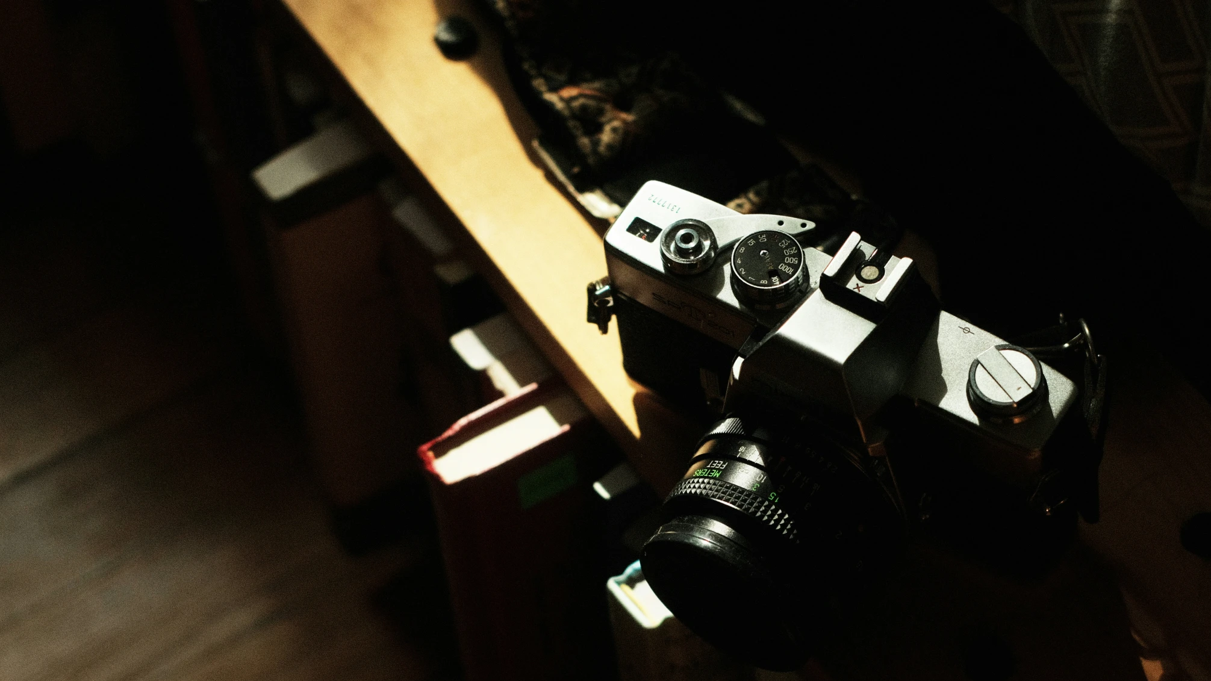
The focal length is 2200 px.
is the knurled focus grip closer than 20 centimetres to the camera
Write 1 for yes and 0 for no. -> 0
Kindly provide the distance between the book seen at (530, 612) and the surface at (367, 93). Answer in cm. -> Somewhere around 18.7 centimetres.
Taking 200 centimetres as the threshold, is the book seen at (530, 612) beyond it from the camera? Write 1 for yes and 0 for no. -> 0
I'm wondering how far the camera lens seen at (769, 537) is from the knurled focus grip seen at (737, 503). Answer in cm. -> Around 1.3 centimetres, point to point.
